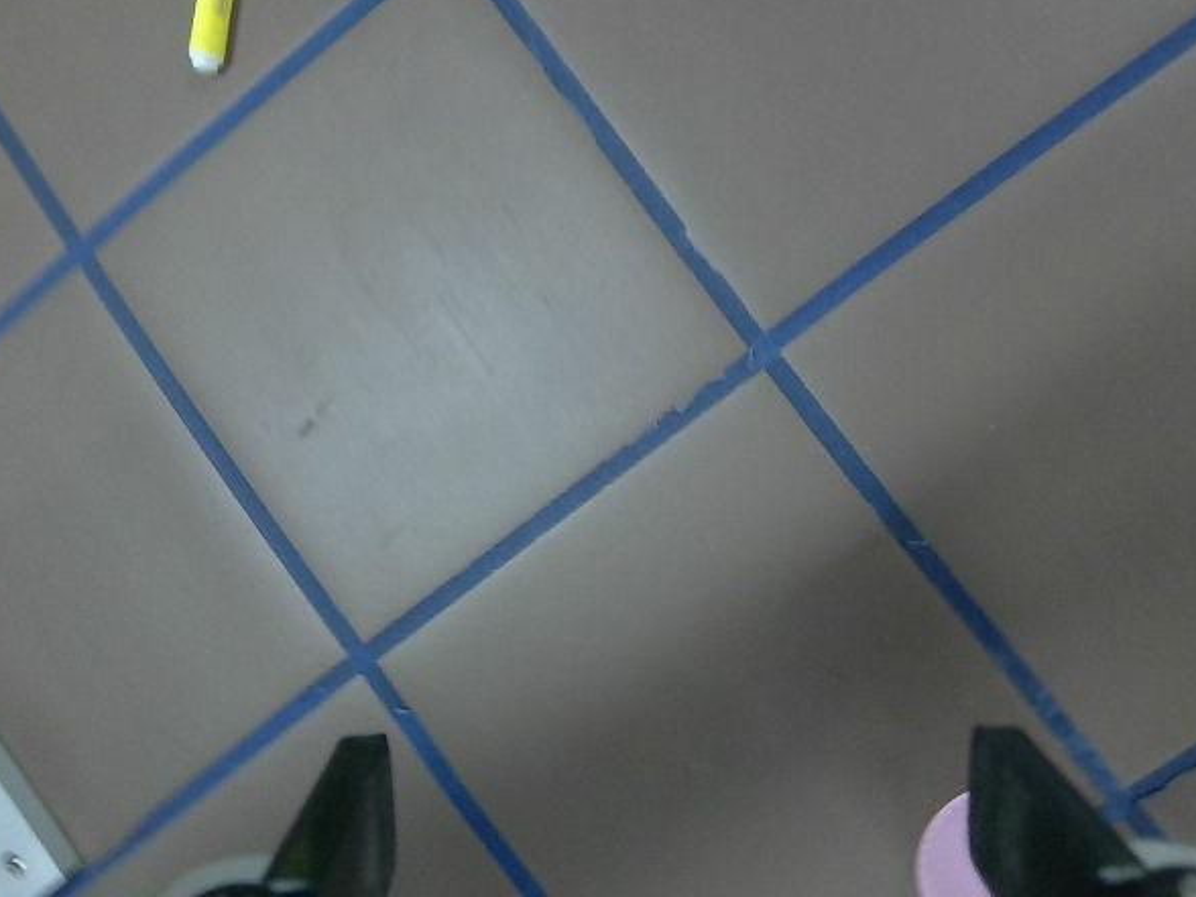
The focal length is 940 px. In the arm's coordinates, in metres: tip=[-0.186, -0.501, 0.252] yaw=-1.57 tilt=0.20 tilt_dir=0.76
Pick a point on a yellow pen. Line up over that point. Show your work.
Yellow pen: at (210, 37)
Spot straight below the gripper: (717, 558)
Gap right in the picture: about -0.233 m
Gap up in the picture: about 0.249 m
Picture right, in the arm's axes = (cos(yaw), sin(yaw)) = (cos(-1.57), sin(-1.57)) = (0.001, -1.000)
Picture up, in the arm's axes = (-sin(yaw), cos(yaw)) = (1.000, 0.001)
Move = gap right * picture right + gap up * picture up = -0.233 * (0.001, -1.000) + 0.249 * (1.000, 0.001) = (0.249, 0.233) m
Goal = tip + move = (-0.186, -0.501) + (0.249, 0.233) = (0.063, -0.268) m
Distance to move = sqrt(0.249^2 + 0.233^2) = 0.341 m
Lined up before the move (within 0.02 m)? 0.341 >= 0.02, so no
